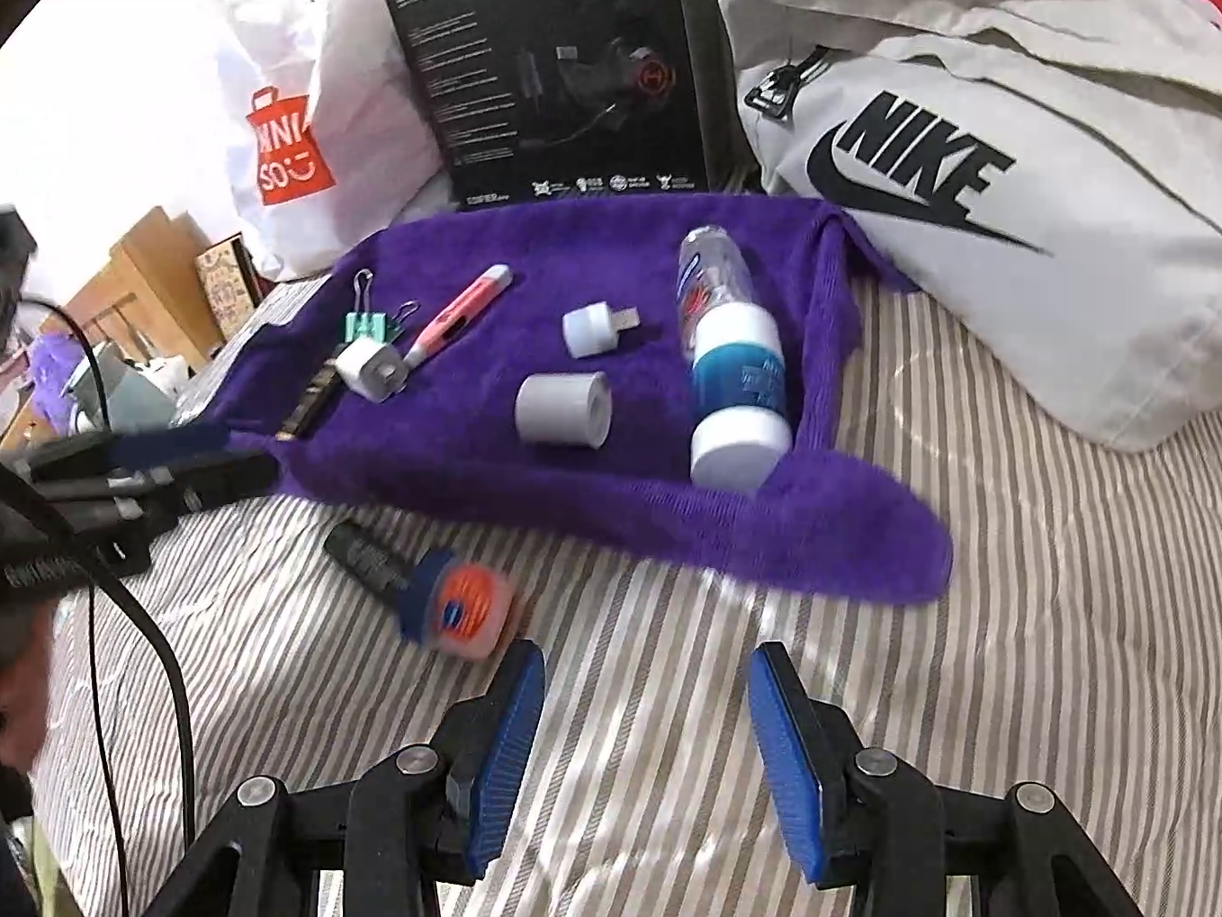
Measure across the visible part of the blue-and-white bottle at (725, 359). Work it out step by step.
Actual size ≈ 3.7 cm
Opposite edges: (688, 362), (784, 355)
Apparent size = √((784 - 688)² + (362 - 355)²) = 96 px
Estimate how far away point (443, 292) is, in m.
0.328
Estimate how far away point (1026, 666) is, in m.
0.150
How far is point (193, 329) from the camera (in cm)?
66.2
